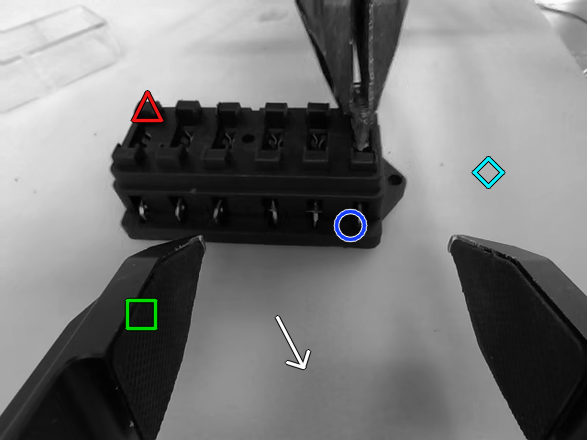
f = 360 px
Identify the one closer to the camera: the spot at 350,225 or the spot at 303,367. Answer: spot at 303,367
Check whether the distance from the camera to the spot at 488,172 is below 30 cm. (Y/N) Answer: Y
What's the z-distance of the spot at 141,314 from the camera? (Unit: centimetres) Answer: 6.6
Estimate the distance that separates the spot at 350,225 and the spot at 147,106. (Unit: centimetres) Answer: 8.6
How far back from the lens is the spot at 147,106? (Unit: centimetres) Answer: 13.2
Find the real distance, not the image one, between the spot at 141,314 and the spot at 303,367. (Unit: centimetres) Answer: 5.8
